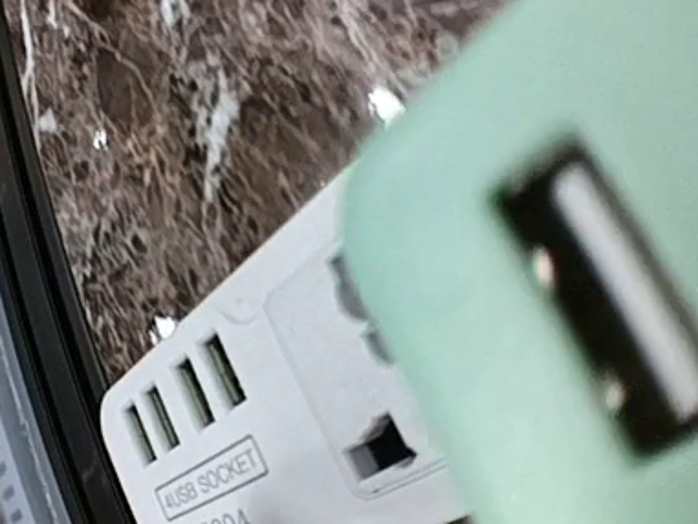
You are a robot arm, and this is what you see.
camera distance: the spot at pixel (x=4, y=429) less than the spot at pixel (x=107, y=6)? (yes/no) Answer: no
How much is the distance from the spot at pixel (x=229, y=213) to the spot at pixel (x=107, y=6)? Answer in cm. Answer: 8.8
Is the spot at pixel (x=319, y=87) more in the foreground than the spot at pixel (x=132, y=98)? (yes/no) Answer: yes
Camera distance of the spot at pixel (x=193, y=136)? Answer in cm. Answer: 15.0
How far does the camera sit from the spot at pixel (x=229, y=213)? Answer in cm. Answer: 14.3
